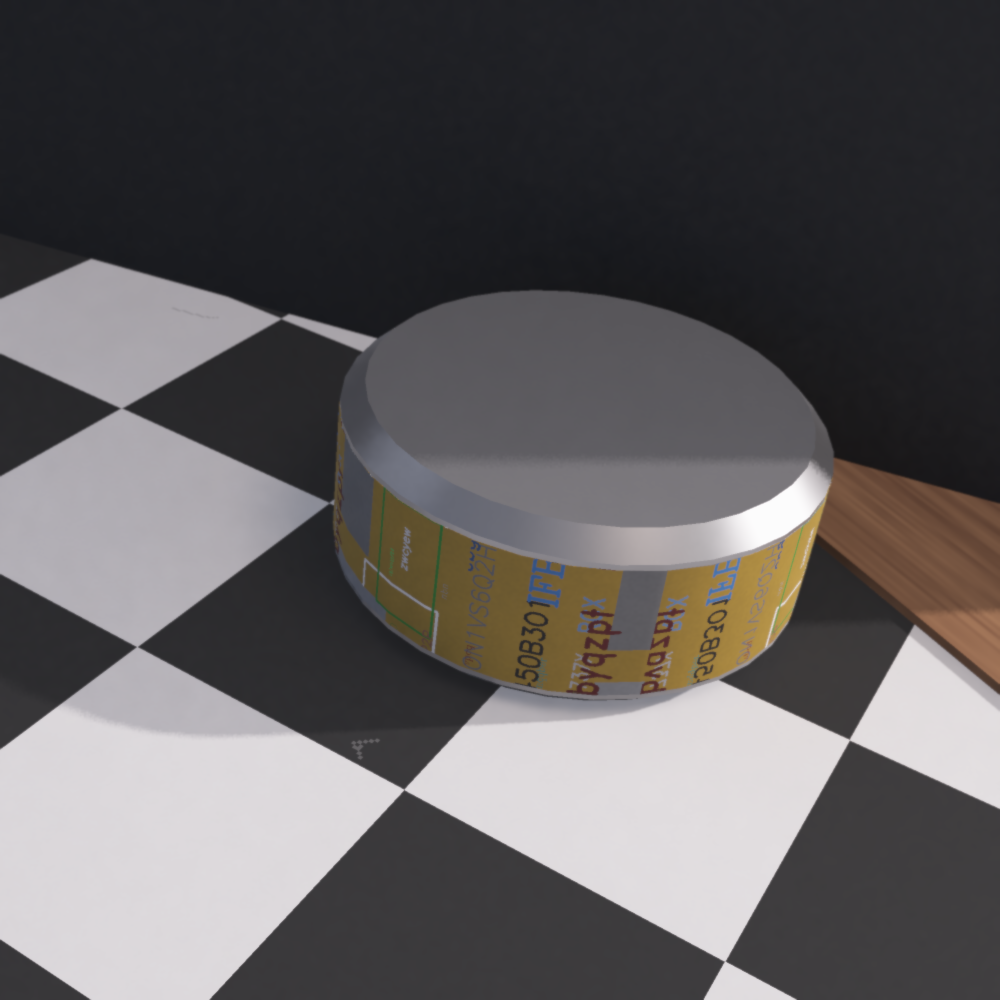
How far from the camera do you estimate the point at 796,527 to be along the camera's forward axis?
0.721 ft

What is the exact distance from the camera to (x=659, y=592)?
21.0 centimetres

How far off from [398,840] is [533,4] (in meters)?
0.160

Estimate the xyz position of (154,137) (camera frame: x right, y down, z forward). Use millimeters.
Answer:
(-77, -81, 311)

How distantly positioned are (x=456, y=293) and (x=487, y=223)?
0.061ft

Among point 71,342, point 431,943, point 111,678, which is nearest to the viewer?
point 431,943

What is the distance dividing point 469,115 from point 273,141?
4.7 centimetres

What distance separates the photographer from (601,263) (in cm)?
28.9

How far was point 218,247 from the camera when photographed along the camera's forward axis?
1.052 ft

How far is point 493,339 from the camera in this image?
25.0cm

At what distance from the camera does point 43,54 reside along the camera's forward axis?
0.310 meters

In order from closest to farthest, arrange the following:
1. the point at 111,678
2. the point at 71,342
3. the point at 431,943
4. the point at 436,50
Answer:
the point at 431,943, the point at 111,678, the point at 436,50, the point at 71,342

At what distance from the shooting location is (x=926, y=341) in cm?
27.4

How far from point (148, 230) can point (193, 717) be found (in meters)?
0.151

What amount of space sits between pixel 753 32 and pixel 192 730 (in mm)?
158

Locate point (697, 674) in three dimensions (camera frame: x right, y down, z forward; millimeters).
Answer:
(32, 28, 224)

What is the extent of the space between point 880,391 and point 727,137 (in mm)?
60

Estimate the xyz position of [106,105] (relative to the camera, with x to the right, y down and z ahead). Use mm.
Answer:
(-88, -88, 311)

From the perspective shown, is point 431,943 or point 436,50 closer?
point 431,943

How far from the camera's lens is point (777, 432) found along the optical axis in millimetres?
234

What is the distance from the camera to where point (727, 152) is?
0.268m

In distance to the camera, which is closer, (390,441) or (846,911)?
(846,911)
